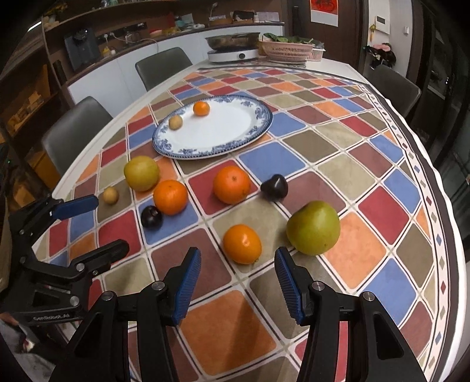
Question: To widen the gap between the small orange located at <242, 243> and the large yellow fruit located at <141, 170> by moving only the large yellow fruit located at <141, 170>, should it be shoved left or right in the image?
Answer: left

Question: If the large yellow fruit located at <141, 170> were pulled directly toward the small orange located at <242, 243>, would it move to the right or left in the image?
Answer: right

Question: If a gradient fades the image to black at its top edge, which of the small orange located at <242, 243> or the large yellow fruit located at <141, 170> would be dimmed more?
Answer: the large yellow fruit

